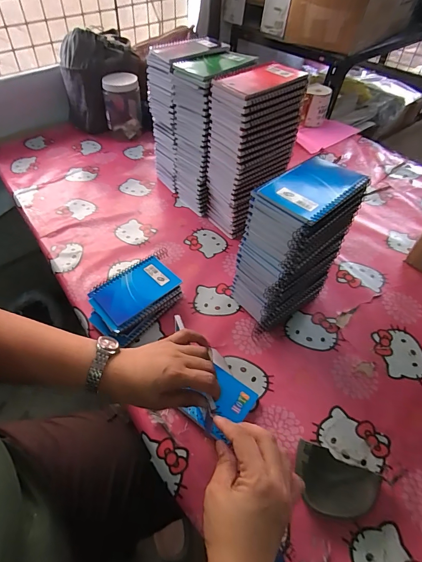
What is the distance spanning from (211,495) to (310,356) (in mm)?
283

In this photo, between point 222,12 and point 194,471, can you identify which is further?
point 222,12

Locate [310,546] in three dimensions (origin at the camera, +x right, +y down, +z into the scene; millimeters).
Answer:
(102, 284, 384)

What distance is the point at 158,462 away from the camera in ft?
1.387

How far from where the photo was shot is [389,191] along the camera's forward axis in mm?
812

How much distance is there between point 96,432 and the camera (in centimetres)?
46.0

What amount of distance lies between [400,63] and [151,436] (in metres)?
1.901

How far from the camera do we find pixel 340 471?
0.422m

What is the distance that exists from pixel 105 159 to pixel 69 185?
0.138 m

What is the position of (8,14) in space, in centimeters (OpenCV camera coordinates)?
(-52.5, -69.0, 76.3)

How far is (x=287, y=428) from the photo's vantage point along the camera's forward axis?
18.16 inches

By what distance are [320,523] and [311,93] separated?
3.312 feet

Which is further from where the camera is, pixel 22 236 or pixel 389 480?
pixel 22 236

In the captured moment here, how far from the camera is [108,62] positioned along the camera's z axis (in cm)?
85.4

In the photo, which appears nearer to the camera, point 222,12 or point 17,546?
point 17,546

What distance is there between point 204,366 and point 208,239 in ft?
1.158

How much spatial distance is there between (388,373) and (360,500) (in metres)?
0.190

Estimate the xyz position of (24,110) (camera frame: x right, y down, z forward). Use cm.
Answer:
(-55.9, -51.2, 90.1)

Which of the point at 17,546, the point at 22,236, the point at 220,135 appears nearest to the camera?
the point at 17,546

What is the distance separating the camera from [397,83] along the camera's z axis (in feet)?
4.922

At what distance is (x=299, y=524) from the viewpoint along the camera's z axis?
39.4 cm

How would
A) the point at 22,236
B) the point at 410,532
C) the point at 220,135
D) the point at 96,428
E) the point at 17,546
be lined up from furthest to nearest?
the point at 22,236, the point at 220,135, the point at 96,428, the point at 410,532, the point at 17,546

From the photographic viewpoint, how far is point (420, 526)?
0.407 metres
